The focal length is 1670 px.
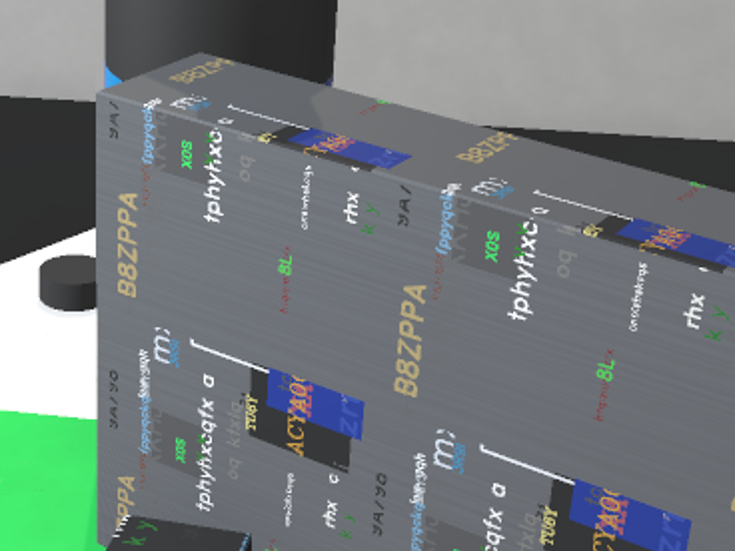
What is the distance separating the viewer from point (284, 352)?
1.764 feet

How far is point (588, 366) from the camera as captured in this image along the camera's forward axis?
0.479m

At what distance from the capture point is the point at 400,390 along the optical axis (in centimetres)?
51.8

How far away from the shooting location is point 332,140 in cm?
51.6

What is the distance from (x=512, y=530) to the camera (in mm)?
513

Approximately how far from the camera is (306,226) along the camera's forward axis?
0.516 m

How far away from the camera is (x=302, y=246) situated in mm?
519
